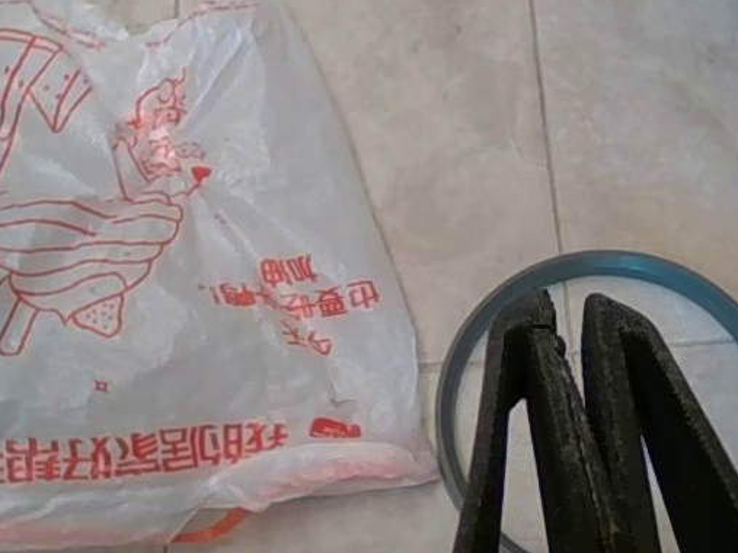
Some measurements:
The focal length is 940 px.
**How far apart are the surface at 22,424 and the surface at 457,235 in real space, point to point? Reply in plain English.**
Measured in 3D, the distance from the surface at 22,424 to the surface at 457,235 is 13.3 inches.

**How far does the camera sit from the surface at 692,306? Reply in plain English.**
From where the picture was taken, the surface at 692,306 is about 27.3 inches away.

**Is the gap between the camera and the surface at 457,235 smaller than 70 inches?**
Yes.

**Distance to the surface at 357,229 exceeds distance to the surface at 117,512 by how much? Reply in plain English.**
In this image, the surface at 357,229 is behind the surface at 117,512 by roughly 4.2 inches.

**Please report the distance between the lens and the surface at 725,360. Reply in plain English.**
Looking through the camera, the surface at 725,360 is about 26.5 inches away.

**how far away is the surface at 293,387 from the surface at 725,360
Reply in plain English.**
Going straight from the surface at 725,360 to the surface at 293,387 covers 12.6 inches.

